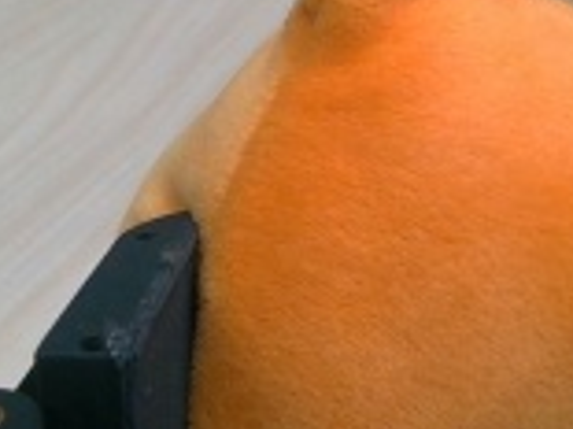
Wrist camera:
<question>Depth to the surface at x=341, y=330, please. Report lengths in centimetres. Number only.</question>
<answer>8.3</answer>
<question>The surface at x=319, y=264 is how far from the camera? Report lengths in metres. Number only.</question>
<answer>0.085</answer>
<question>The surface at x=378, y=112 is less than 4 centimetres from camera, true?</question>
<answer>nope</answer>
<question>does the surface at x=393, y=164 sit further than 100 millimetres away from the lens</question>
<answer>nope</answer>
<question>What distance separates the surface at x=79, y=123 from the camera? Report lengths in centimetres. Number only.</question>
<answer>32.7</answer>
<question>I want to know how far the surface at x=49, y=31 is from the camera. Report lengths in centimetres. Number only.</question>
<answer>38.0</answer>
